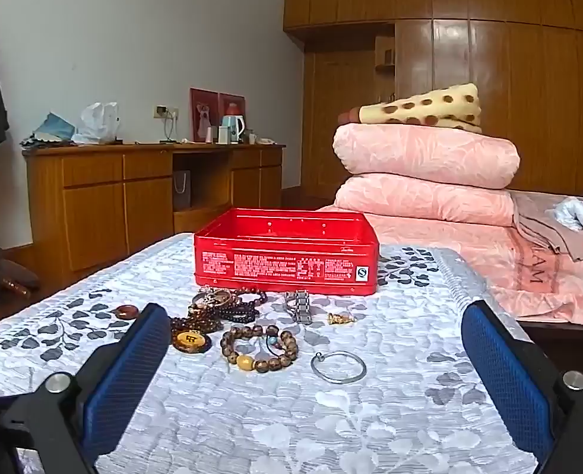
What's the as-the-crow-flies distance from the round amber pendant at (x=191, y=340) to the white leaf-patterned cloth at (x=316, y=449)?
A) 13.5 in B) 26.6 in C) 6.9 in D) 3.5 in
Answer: C) 6.9 in
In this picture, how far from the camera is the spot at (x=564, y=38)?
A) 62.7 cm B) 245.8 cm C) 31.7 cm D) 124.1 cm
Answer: B) 245.8 cm
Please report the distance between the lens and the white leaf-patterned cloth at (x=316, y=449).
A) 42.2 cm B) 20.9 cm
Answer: B) 20.9 cm
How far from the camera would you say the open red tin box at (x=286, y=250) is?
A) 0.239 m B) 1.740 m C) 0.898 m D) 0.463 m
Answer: D) 0.463 m
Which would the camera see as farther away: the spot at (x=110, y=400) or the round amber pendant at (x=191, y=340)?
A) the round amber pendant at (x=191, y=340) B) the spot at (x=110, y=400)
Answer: A) the round amber pendant at (x=191, y=340)
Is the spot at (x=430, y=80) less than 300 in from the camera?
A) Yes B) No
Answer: A) Yes
